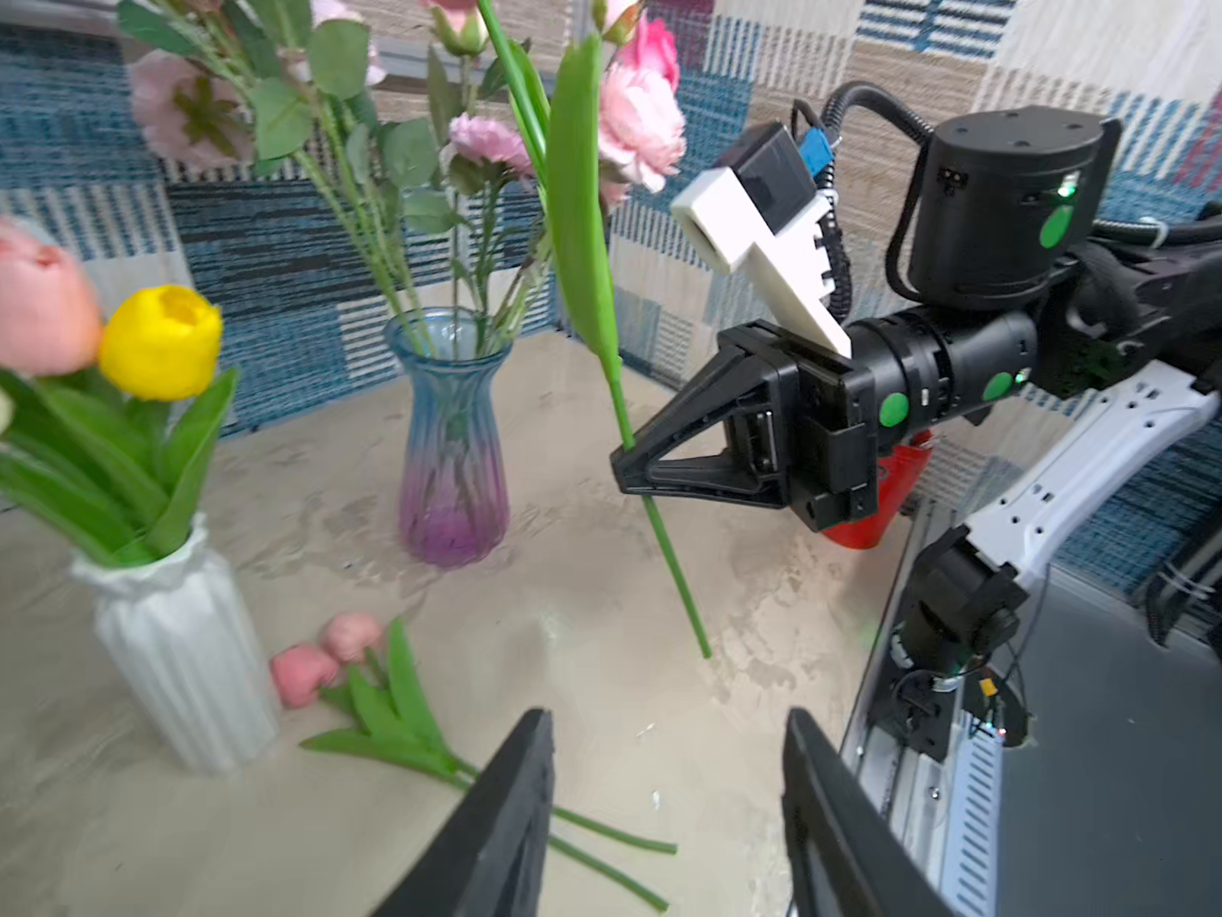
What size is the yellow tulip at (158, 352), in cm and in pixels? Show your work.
Physical size ≈ 4.2 cm
Edge pixels: (149, 399), (172, 285)
Size in pixels = √((172 − 149)² + (399 − 285)²) = 116 px
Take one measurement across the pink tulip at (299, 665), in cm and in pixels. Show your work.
Physical size ≈ 3.9 cm
Edge pixels: (289, 648), (317, 695)
Size in pixels = √((317 − 289)² + (695 − 648)²) = 55 px
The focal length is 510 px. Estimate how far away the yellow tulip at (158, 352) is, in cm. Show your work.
Distance = focal length × physical size / size in pixels = 510 × 4.2 / 116 = 18.5 cm
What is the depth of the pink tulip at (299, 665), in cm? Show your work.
Distance = focal length × physical size / size in pixels = 510 × 3.9 / 55 = 36.2 cm
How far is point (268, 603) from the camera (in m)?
0.45
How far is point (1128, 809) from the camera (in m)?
0.46
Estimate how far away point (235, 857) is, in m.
0.32
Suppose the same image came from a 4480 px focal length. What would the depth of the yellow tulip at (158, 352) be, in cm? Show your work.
Distance = focal length × physical size / size in pixels = 4480 × 4.2 / 116 = 162.2 cm
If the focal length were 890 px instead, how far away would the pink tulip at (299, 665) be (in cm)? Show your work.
Distance = focal length × physical size / size in pixels = 890 × 3.9 / 55 = 63.1 cm
